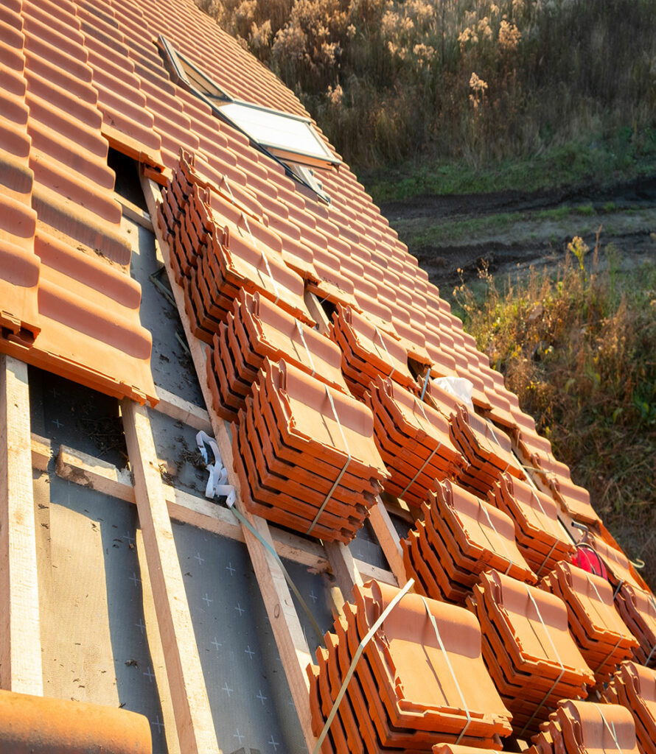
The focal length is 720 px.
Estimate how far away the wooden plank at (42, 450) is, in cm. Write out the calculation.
Edges: (41, 436), (42, 472)
Real span: about 14.1 cm
Span in pixels = sqrt((42 - 41)^2 + (472 - 436)^2) = 36 px
Depth = focal length * real span / span in pixels = 720 * 14.1 / 36 = 282.0 cm
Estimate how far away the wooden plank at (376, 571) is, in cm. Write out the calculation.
Edges: (357, 569), (399, 584)
Real span: about 22.9 cm
Span in pixels = sqrt((399 - 357)^2 + (584 - 569)^2) = 45 px
Depth = focal length * real span / span in pixels = 720 * 22.9 / 45 = 366.4 cm
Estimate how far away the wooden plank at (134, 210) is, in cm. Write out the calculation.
Edges: (115, 192), (153, 231)
Real span: about 34.4 cm
Span in pixels = sqrt((153 - 115)^2 + (231 - 192)^2) = 54 px
Depth = focal length * real span / span in pixels = 720 * 34.4 / 54 = 458.7 cm
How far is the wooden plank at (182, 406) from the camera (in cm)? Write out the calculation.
Edges: (155, 386), (211, 432)
Real span: about 35.4 cm
Span in pixels = sqrt((211 - 155)^2 + (432 - 386)^2) = 72 px
Depth = focal length * real span / span in pixels = 720 * 35.4 / 72 = 354.0 cm
